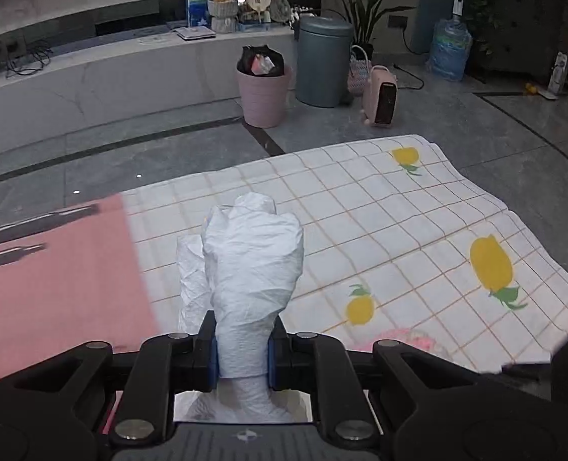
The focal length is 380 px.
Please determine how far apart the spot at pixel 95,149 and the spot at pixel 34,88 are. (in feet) 1.3
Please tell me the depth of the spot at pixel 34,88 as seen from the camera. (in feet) 4.0
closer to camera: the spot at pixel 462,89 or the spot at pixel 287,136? spot at pixel 287,136
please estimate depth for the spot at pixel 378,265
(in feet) 1.4
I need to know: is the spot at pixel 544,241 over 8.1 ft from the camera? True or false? False
